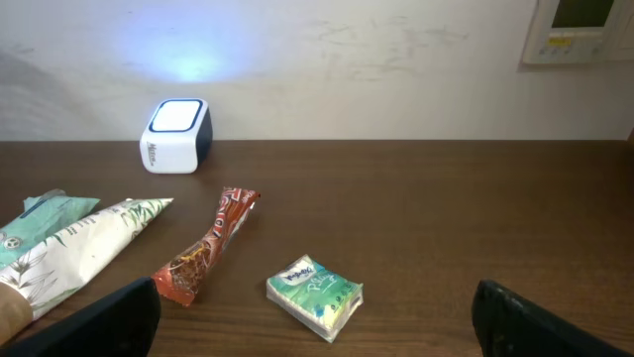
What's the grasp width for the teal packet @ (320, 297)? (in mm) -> I'd estimate 49 mm.
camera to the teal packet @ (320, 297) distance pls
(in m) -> Looks like 0.269 m.
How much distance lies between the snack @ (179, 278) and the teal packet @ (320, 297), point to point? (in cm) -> About 13.8 cm, straight-line.
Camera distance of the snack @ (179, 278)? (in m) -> Around 0.305 m.
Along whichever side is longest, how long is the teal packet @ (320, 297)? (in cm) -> It comes to about 6.9 cm.
